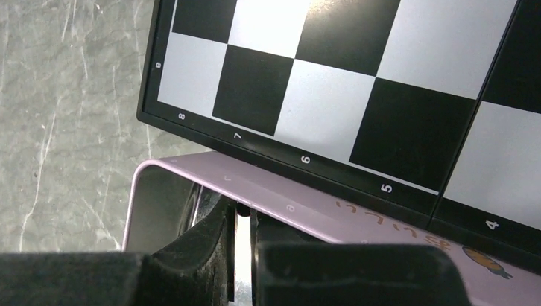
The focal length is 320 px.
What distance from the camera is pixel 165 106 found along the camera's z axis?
6.11 inches

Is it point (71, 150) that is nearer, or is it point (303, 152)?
point (303, 152)

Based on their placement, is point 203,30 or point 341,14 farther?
point 203,30

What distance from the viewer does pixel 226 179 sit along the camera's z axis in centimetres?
11.4

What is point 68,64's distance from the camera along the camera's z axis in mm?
207

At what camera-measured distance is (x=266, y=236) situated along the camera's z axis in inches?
3.55

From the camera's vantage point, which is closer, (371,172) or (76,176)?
(371,172)

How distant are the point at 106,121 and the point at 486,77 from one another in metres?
0.19

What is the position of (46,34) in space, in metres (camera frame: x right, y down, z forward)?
(-0.152, -0.080, 0.214)

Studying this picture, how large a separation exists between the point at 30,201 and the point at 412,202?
0.27 m

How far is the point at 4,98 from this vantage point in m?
0.24

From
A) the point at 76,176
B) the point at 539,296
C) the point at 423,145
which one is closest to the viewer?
the point at 539,296

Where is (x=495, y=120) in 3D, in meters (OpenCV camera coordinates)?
(0.069, -0.010, 0.101)

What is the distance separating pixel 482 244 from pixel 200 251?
0.297 ft

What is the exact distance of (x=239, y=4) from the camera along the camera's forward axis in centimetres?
13.4

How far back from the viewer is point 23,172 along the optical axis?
24.1 centimetres

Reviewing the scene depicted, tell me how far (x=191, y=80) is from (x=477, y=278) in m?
0.13

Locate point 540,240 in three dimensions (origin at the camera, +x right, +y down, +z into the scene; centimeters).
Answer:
(8.2, 2.7, 9.9)

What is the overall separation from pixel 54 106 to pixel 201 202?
5.34 inches

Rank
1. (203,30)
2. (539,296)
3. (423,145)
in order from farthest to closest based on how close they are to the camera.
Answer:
(203,30) → (423,145) → (539,296)

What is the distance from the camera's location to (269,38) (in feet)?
0.43

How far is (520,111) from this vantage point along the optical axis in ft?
0.32

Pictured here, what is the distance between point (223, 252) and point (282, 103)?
0.07m
